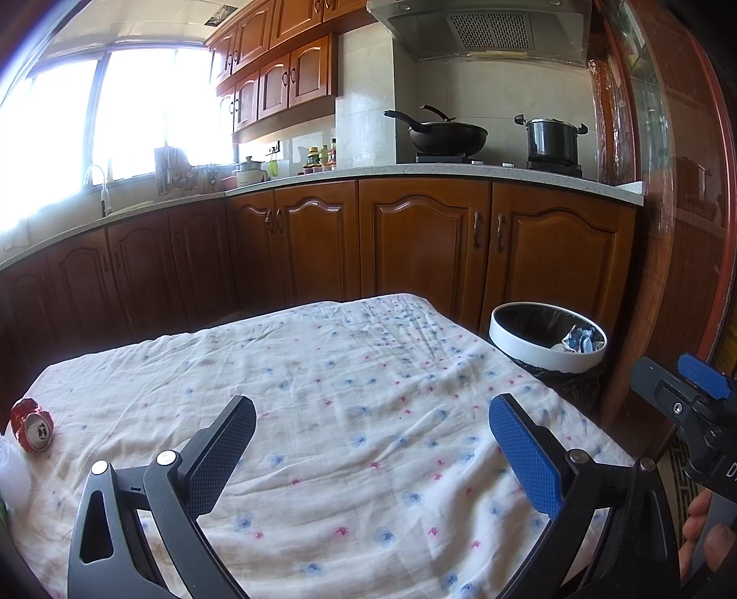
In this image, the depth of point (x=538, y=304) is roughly 49.5 centimeters.
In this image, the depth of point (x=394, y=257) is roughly 99.3 centimeters.
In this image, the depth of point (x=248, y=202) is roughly 129.8 centimeters.
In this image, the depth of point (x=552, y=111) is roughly 87.4 centimeters.
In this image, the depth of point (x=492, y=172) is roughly 70.1 centimeters.
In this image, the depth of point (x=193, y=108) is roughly 146.6 centimeters.
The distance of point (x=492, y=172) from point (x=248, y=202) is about 115.3 centimeters.
